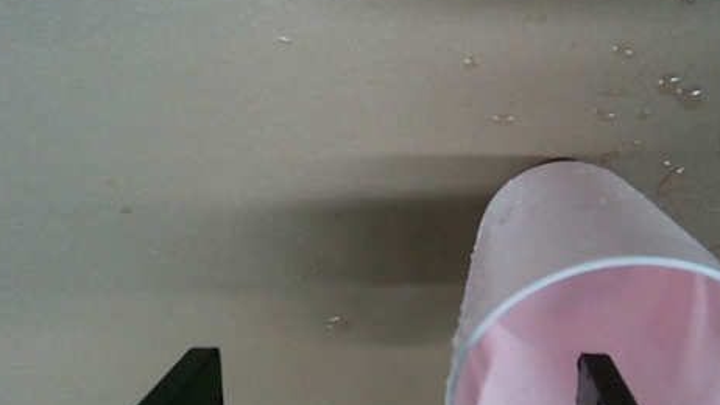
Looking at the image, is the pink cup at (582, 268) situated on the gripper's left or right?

right

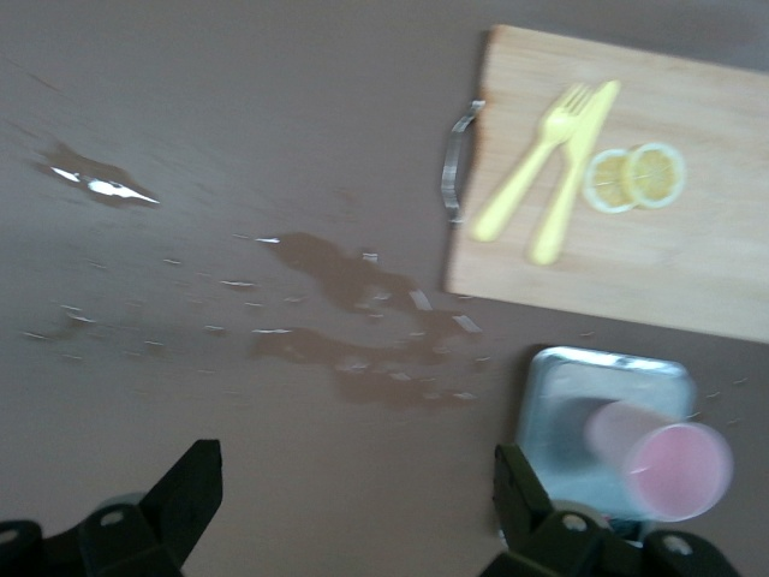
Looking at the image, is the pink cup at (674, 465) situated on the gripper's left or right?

right

